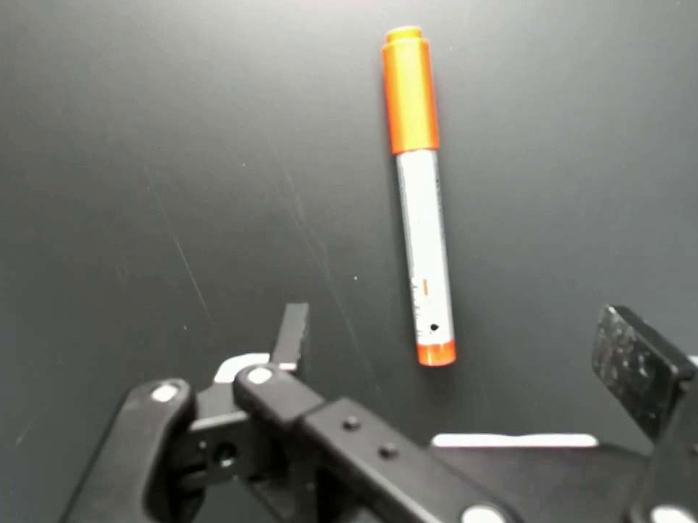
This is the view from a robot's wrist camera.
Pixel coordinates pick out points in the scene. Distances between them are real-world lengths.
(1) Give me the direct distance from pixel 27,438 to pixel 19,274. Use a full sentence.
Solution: Measured point to point, pixel 27,438 and pixel 19,274 are 8.0 centimetres apart.
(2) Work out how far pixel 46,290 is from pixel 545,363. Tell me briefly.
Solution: From pixel 46,290 to pixel 545,363 it is 23.3 centimetres.
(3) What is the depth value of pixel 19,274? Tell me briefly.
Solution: Pixel 19,274 lies at roughly 25.2 centimetres from the camera.
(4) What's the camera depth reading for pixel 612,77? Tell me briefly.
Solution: Pixel 612,77 is at a depth of 22.5 centimetres.
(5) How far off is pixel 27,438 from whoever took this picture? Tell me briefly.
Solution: Along the camera's viewing axis, pixel 27,438 is 26.0 centimetres out.
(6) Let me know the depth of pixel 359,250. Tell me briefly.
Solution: The camera depth at pixel 359,250 is 24.0 centimetres.
